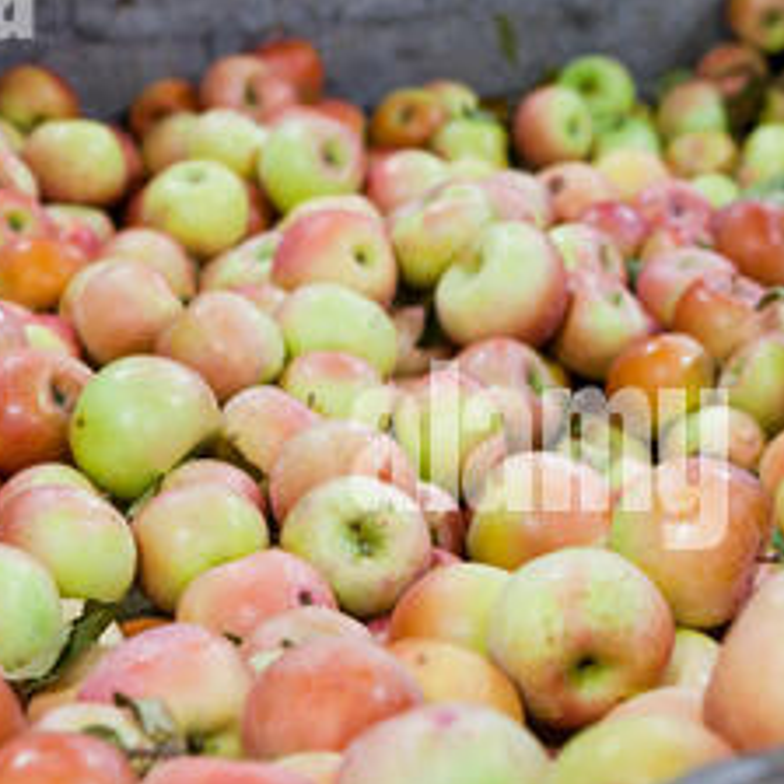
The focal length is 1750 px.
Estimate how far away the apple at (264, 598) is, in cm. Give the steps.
Endpoints: (176, 618), (319, 573)
True size ≈ 17.6 cm
Size in the image = √((319 − 176)² + (618 − 573)²) = 150 px
Depth = focal length × true size ÷ size in the image = 1750 × 17.6 ÷ 150 = 205.3 cm
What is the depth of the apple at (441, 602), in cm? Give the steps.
Endpoints: (389, 638), (510, 573)
True size ≈ 15.8 cm
Size in the image = √((510 − 389)² + (638 − 573)²) = 137 px
Depth = focal length × true size ÷ size in the image = 1750 × 15.8 ÷ 137 = 201.8 cm
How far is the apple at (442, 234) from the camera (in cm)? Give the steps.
Endpoints: (481, 185), (401, 277)
True size ≈ 20.4 cm
Size in the image = √((481 − 401)² + (277 − 185)²) = 122 px
Depth = focal length × true size ÷ size in the image = 1750 × 20.4 ÷ 122 = 292.6 cm
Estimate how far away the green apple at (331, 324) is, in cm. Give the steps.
Endpoints: (276, 315), (399, 337)
True size ≈ 19.3 cm
Size in the image = √((399 − 276)² + (337 − 315)²) = 125 px
Depth = focal length × true size ÷ size in the image = 1750 × 19.3 ÷ 125 = 270.2 cm
